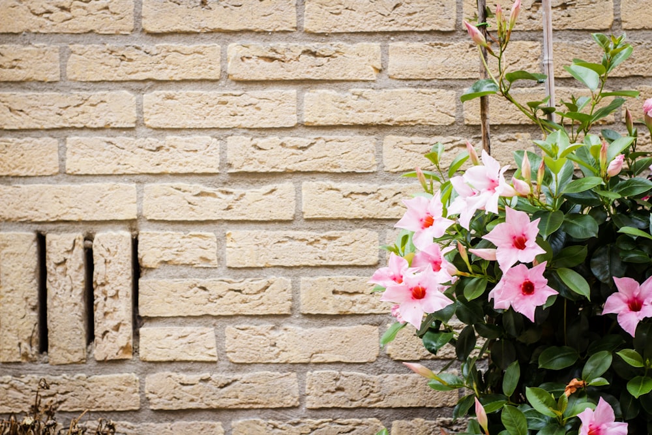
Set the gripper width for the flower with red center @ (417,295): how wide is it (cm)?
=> ~6.7 cm
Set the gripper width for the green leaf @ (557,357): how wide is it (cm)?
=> ~2.5 cm
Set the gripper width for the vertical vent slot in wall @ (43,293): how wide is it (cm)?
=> ~1.2 cm
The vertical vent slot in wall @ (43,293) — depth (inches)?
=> ~42.7 in
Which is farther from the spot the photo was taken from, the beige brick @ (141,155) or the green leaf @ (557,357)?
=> the beige brick
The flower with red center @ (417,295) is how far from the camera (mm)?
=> ~782 mm
